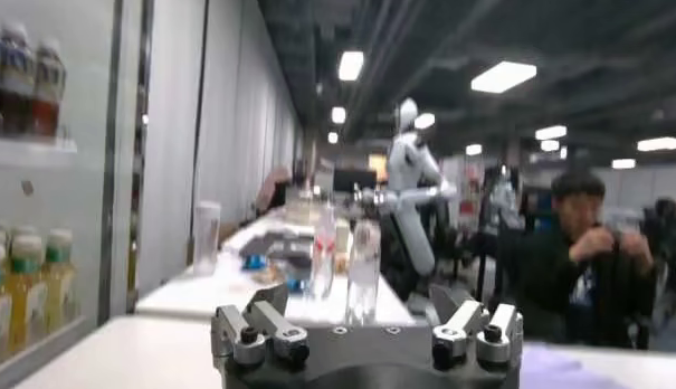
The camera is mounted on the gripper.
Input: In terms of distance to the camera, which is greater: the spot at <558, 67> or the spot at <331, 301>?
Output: spot at <558, 67>
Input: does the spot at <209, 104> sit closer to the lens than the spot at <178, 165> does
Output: nope
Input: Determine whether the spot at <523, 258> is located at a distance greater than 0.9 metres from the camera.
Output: yep
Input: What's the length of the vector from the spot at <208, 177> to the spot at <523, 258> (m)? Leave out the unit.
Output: 2.97
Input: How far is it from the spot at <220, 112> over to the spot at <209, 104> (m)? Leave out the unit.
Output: 0.34
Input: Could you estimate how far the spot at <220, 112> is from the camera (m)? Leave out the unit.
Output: 3.99
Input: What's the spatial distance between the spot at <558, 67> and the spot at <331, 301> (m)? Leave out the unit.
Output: 6.61
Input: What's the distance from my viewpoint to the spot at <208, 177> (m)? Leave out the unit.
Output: 3.66
